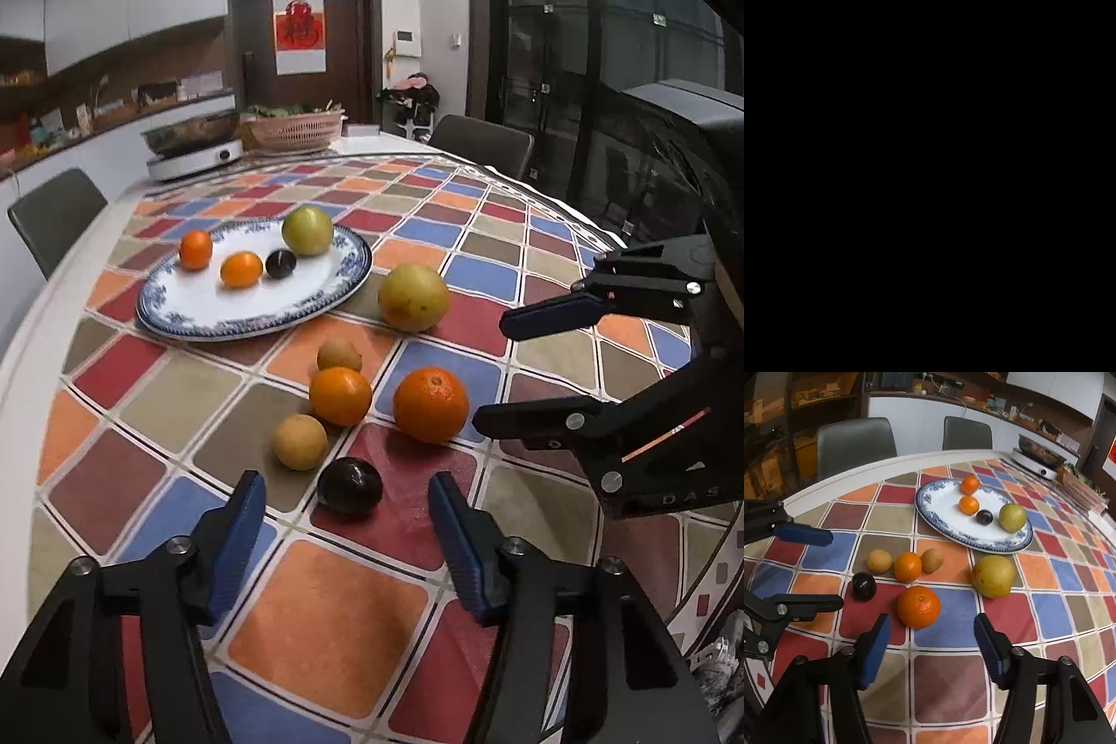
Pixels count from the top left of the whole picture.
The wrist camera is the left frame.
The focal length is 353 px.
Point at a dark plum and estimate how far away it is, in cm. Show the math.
Location: (349, 490)
Opposite edges: (321, 471), (377, 505)
Size in pixels = √((377 - 321)² + (505 - 471)²) = 66 px
Real size ≈ 2.9 cm
Depth = focal length × real size / size in pixels = 353 × 2.9 / 66 = 15.5 cm
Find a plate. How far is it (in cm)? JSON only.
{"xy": [213, 330], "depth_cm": 23.7}
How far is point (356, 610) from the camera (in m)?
0.131
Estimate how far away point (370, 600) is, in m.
0.133
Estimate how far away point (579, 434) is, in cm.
9.9
